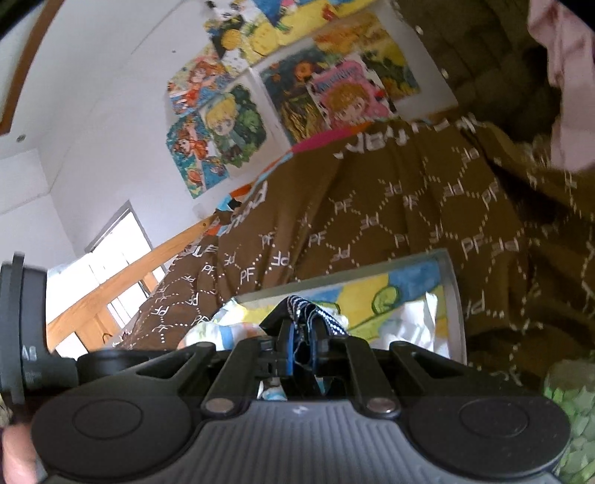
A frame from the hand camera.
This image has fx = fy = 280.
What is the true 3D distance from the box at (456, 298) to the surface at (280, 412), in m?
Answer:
0.230 meters
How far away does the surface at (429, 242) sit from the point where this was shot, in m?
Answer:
0.352 meters
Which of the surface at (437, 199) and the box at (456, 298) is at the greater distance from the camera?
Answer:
The surface at (437, 199)
